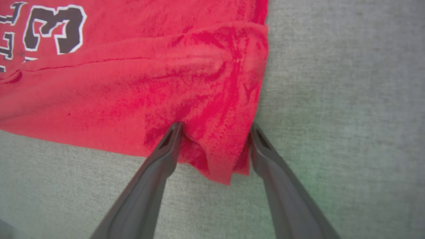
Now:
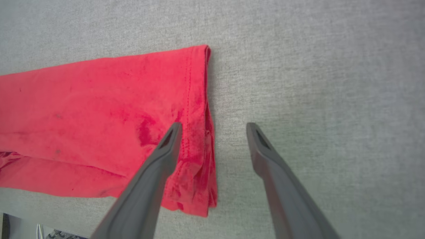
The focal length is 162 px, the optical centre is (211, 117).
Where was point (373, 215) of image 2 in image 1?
out of view
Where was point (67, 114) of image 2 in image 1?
[61, 138]
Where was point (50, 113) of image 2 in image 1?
[40, 129]
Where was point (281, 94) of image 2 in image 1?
[362, 176]
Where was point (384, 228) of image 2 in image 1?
out of view
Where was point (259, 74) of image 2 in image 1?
[336, 142]
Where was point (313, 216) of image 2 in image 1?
on the gripper
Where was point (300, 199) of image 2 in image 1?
on the gripper
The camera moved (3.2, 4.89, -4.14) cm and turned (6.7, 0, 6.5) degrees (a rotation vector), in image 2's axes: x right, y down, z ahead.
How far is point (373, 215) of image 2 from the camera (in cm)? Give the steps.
Match in image 1: out of view, so can't triangulate
Estimated depth ≈ 10.5 cm
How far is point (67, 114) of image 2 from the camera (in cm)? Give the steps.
Match in image 1: (61, 138)
Lens distortion: too large to triangulate
Estimated depth ≈ 16.8 cm
